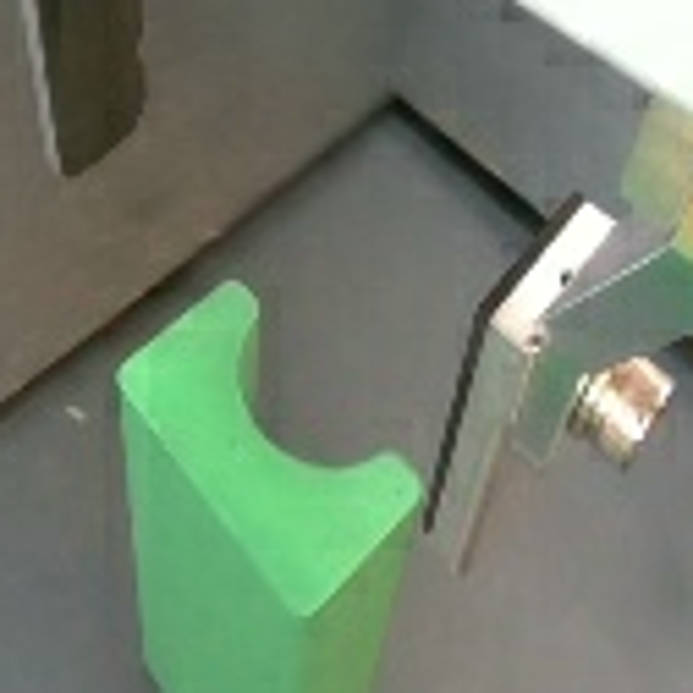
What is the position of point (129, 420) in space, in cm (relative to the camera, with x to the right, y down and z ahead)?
(-4.7, 1.2, 18.3)

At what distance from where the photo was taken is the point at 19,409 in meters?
0.292

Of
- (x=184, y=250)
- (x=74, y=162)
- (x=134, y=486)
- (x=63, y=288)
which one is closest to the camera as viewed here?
(x=74, y=162)

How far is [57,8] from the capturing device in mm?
139

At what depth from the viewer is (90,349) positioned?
0.310 metres

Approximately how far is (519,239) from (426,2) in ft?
0.296

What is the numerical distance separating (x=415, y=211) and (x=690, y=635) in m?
0.162

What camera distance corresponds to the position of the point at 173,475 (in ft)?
0.574

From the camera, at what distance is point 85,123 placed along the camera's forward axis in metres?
0.153

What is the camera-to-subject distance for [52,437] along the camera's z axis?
0.948ft

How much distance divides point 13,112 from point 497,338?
22.3 centimetres

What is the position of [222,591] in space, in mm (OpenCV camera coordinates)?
(-27, 39, 180)

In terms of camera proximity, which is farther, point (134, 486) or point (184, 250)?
point (184, 250)

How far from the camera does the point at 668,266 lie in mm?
102

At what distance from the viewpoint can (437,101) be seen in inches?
15.25

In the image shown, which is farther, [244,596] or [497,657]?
[497,657]

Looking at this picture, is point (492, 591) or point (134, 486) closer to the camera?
point (134, 486)

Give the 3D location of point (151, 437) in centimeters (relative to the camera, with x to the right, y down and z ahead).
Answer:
(-4.1, 1.4, 17.6)

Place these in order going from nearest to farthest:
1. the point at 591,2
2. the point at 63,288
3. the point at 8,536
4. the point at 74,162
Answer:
the point at 591,2 < the point at 74,162 < the point at 8,536 < the point at 63,288

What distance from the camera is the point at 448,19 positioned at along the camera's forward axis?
0.389 m

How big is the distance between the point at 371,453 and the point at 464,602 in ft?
0.168

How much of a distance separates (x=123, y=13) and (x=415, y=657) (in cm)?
17.6

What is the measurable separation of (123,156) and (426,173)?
13.5cm
